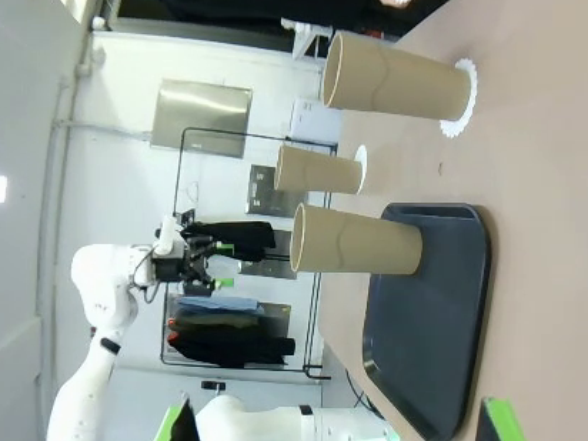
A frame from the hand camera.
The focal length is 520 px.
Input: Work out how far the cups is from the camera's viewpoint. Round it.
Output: About 53 centimetres
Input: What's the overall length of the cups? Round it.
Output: About 17 centimetres
